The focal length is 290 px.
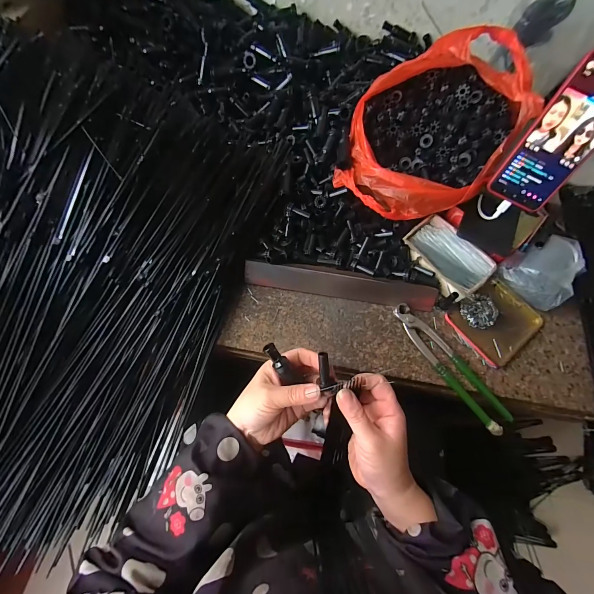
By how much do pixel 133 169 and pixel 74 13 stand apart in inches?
17.92

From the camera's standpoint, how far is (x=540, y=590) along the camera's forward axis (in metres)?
0.244

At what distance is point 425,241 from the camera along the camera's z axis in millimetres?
467

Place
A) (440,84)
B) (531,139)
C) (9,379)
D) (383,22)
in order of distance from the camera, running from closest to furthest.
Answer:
1. (9,379)
2. (531,139)
3. (440,84)
4. (383,22)

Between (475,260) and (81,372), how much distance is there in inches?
21.97

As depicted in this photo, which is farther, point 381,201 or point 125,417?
point 381,201

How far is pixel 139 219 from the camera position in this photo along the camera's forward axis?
1.251ft

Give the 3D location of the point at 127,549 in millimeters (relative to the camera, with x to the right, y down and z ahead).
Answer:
(-147, 220, 253)

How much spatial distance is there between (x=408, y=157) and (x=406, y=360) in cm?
31.3

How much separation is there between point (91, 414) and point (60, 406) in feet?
0.115

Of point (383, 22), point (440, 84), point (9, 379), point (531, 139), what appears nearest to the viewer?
point (9, 379)

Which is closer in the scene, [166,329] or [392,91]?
[166,329]

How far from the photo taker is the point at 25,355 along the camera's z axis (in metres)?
0.326

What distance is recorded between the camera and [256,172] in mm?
449

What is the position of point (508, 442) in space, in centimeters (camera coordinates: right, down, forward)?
(77.8, 53.5, 106.6)

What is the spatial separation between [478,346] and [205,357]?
38.8 centimetres

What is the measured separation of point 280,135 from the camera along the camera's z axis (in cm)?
49.6

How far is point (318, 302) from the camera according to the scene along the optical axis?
1.438 feet

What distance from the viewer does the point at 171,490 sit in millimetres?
277

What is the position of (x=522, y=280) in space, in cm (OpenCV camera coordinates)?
(33.9, -2.4, 43.6)

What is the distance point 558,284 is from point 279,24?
2.195ft

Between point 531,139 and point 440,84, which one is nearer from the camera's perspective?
point 531,139

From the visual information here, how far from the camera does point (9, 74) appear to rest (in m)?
0.357
